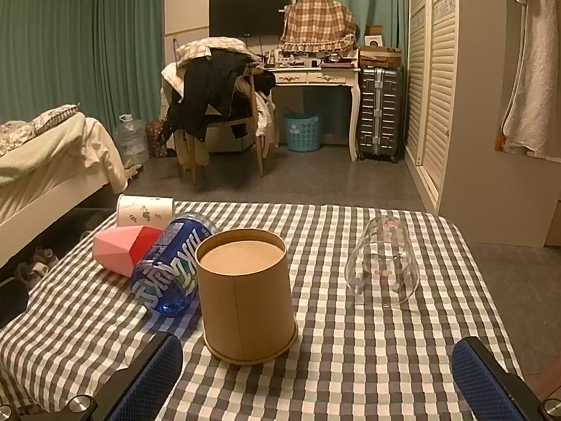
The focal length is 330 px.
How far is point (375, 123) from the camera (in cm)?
225.8
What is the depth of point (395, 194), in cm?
189.9
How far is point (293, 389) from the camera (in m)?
0.237
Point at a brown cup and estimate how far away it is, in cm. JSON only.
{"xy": [244, 277], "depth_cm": 22.2}
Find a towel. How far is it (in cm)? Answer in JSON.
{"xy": [550, 116], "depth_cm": 98.3}
